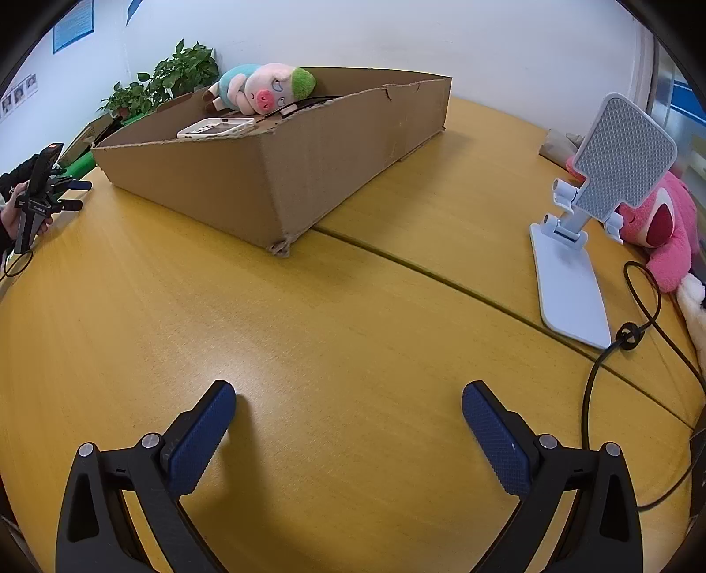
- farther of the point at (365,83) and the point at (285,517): the point at (365,83)
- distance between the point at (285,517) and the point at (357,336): 9 cm
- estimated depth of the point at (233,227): 16 cm
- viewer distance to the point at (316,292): 14 cm
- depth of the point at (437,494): 8 cm
